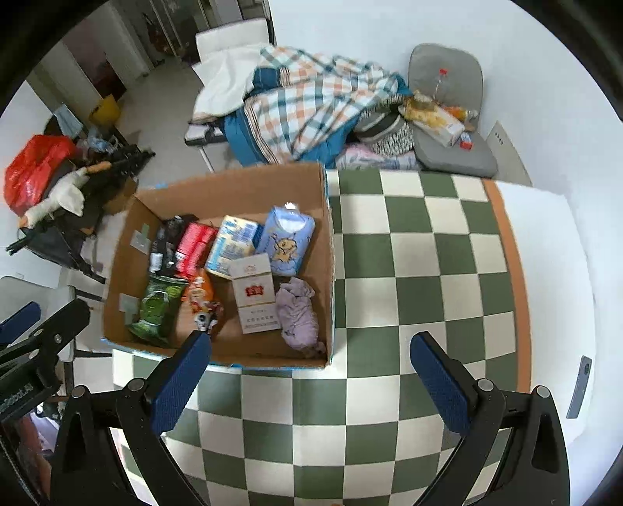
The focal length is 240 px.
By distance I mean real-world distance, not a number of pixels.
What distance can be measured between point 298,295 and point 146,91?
147.79 inches

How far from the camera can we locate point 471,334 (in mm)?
306

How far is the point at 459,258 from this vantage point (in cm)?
34.7

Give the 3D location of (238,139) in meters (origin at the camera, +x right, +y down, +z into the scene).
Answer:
(-0.294, -0.519, 0.875)

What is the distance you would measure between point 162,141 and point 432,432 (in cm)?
231.7

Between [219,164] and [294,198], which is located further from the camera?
[219,164]

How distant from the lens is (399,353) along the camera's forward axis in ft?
1.025

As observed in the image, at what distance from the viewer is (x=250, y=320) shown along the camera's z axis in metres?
0.312

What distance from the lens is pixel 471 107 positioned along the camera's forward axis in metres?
0.740

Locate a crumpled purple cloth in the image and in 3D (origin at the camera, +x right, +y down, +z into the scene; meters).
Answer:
(297,311), at (-0.015, 0.058, 0.288)

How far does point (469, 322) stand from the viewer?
31.3 centimetres

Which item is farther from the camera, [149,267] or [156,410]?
[149,267]

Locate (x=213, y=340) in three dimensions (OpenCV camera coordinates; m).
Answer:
(-0.146, 0.116, 0.330)

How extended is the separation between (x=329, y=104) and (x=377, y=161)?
301 millimetres

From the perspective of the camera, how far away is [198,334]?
101 millimetres

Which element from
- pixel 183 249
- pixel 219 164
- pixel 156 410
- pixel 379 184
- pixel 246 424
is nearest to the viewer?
pixel 156 410

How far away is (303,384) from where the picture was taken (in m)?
0.311

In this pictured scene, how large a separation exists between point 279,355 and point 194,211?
0.276 meters
